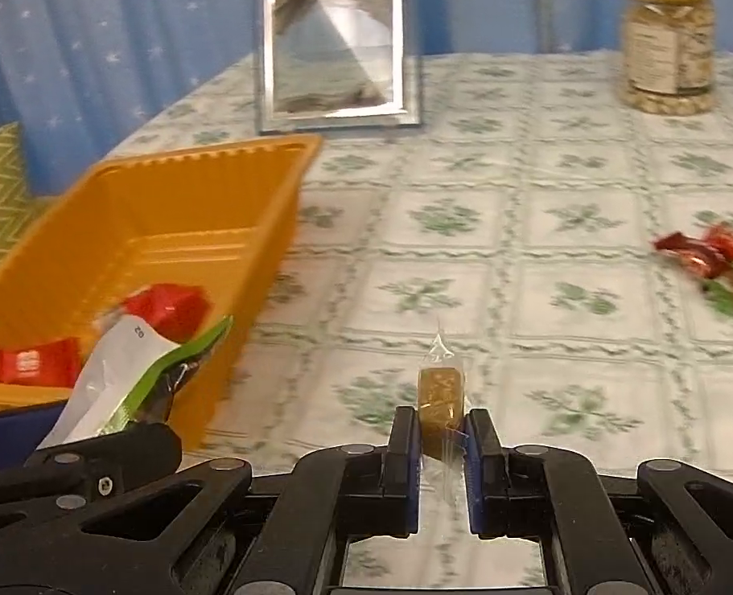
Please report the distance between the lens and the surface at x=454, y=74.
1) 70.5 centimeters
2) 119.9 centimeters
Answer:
1
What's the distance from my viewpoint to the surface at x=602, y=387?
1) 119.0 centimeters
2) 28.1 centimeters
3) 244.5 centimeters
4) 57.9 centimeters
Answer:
2
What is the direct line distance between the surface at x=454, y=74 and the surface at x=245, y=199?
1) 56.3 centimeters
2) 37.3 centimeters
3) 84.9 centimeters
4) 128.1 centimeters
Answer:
2
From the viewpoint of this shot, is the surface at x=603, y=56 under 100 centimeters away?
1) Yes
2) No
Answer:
1
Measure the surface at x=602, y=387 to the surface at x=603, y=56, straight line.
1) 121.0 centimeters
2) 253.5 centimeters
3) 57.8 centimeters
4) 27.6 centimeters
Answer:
3
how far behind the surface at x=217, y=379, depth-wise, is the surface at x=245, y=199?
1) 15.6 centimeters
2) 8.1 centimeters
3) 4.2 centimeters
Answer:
1
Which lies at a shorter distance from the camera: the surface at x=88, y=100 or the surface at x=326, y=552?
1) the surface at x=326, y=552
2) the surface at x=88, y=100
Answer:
1
